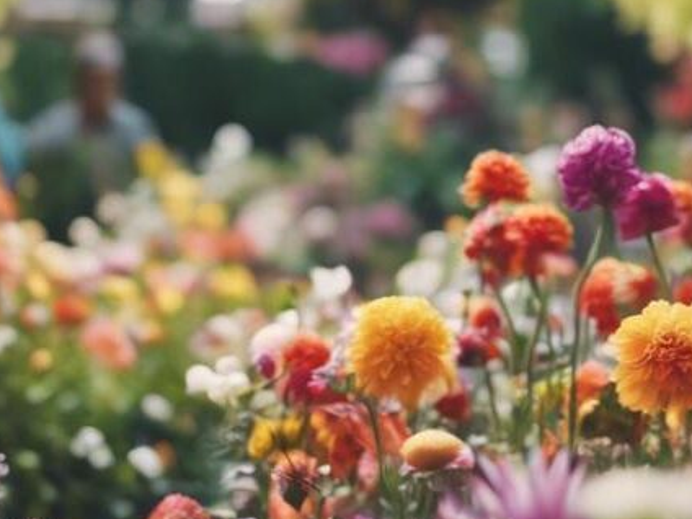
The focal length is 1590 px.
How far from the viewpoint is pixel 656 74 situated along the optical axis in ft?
60.8

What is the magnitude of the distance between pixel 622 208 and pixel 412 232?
7091 millimetres

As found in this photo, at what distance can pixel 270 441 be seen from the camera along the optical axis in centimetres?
296

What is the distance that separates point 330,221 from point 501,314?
16.4 ft

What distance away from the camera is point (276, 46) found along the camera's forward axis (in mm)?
21101

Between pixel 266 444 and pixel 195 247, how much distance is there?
363 centimetres

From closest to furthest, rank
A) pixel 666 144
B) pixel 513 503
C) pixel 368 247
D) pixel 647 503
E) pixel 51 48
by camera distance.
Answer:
1. pixel 647 503
2. pixel 513 503
3. pixel 368 247
4. pixel 666 144
5. pixel 51 48

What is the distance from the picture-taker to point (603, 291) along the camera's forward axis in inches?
121

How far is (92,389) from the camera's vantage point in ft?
16.4

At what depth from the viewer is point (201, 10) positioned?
124 ft

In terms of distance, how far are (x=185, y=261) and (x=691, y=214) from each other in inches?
141

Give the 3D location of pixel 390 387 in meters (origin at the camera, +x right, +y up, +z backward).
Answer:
(0.07, -0.21, -2.56)

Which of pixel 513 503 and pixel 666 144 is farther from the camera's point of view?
pixel 666 144

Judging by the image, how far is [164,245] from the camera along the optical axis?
701 cm

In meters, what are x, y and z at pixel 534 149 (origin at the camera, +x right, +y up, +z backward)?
(1.34, 0.78, -11.27)

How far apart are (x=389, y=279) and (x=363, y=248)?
273 mm

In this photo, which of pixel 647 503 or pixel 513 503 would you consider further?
pixel 513 503

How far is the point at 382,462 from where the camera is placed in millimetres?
2625

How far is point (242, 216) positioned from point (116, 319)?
3.40m

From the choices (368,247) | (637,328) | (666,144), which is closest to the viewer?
(637,328)

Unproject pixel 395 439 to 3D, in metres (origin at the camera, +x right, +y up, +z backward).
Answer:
(0.09, -0.33, -2.90)

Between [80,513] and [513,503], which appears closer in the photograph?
[513,503]

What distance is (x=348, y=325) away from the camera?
3030mm
